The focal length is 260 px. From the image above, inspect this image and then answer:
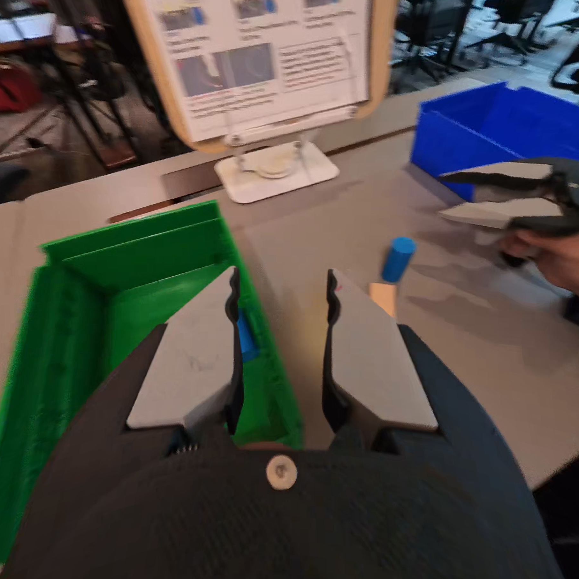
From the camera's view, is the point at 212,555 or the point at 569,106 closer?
the point at 212,555

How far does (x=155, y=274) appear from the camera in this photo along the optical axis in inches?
14.73

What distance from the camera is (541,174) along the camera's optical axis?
0.284 metres

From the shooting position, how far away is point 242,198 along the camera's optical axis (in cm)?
48.9

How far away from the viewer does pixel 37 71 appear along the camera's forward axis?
9.434ft

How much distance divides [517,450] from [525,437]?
0.017 m

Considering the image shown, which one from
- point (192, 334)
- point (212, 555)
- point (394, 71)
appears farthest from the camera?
point (394, 71)

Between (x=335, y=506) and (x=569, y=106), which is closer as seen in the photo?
(x=335, y=506)

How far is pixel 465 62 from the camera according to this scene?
299.7 centimetres

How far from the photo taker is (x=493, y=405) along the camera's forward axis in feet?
0.911

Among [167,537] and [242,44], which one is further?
[242,44]

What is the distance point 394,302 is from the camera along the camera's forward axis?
354 millimetres

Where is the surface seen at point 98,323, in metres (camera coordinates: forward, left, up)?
(0.328, 0.250, -0.044)

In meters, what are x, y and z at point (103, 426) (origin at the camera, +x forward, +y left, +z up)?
(0.060, 0.044, -0.032)

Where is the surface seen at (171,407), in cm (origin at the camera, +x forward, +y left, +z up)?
(6.4, 3.0, -3.0)

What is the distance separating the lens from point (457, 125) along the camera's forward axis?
0.422 metres

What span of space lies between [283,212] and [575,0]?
232.51 inches

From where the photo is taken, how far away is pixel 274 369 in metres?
0.223

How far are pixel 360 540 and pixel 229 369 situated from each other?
0.156 feet

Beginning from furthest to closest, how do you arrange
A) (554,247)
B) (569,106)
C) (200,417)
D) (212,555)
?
(569,106) → (554,247) → (200,417) → (212,555)

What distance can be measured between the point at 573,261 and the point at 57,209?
2.623ft

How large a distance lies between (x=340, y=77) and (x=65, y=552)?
50.9 centimetres

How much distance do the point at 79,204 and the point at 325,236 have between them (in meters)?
0.486
